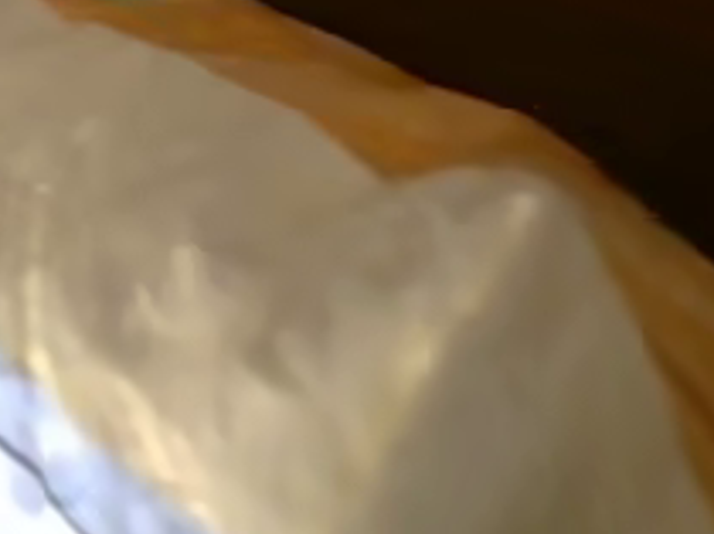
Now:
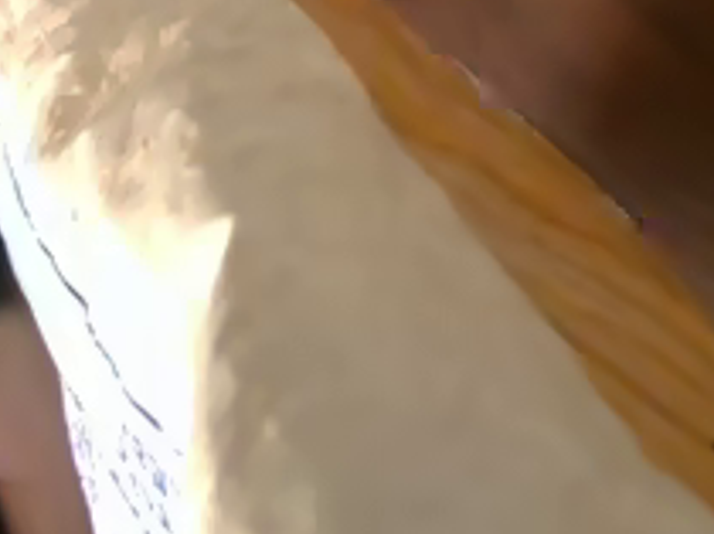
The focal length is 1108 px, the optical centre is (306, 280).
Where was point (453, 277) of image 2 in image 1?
moved
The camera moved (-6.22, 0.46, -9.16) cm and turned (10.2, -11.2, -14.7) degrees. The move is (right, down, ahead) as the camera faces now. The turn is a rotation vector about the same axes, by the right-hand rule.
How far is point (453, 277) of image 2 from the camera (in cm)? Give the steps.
Same point in image 1: it moved, so can't triangulate
Depth by eye ~ 8.0 cm
